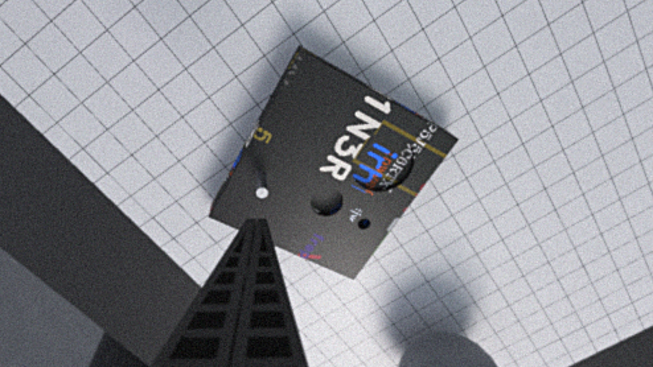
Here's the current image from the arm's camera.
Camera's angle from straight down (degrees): 27 degrees
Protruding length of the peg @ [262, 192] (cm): 2 cm
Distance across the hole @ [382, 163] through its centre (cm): 3 cm
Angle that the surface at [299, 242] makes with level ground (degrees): 0 degrees
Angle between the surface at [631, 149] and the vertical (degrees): 90 degrees
